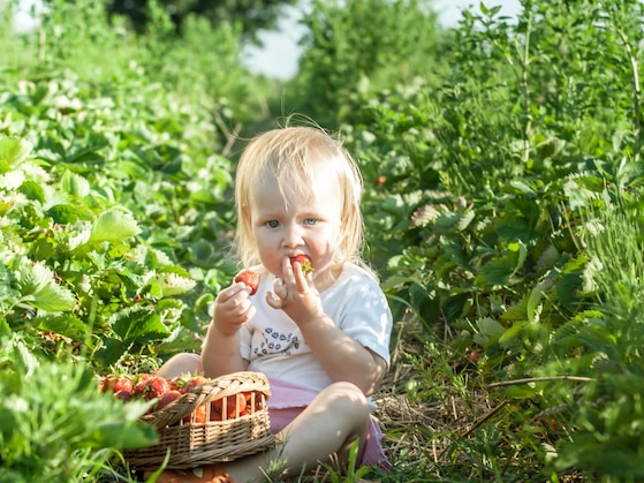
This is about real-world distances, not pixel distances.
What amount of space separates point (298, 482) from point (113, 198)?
1734mm

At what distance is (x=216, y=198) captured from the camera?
4480mm

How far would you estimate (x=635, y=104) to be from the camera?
10.1ft

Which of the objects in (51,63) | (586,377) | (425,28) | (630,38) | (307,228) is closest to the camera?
(586,377)

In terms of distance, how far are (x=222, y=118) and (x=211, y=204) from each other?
4.51 m

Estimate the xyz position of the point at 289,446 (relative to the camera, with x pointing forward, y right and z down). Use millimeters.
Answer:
(2027, -72, 458)

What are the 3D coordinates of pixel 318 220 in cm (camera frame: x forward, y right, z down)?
(232, -1, -5)

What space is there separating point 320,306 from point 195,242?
162 centimetres

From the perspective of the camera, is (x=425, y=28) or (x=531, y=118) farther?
(x=425, y=28)

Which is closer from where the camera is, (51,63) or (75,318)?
(75,318)

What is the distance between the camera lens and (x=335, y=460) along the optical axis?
2.09 meters

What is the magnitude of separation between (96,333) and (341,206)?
2.76ft

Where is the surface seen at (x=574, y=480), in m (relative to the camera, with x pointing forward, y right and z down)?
(1.99, 0.55, 0.52)

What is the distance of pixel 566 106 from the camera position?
3363 mm

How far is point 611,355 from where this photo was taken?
169cm

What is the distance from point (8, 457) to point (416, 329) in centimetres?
201

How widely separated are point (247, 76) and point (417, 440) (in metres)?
10.5

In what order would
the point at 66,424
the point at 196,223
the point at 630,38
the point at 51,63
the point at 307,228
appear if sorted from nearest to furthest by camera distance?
the point at 66,424 → the point at 307,228 → the point at 630,38 → the point at 196,223 → the point at 51,63

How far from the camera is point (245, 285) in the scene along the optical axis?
223cm

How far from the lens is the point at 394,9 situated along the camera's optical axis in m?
7.69

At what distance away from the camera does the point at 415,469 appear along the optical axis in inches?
84.7

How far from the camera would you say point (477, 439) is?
6.94 feet
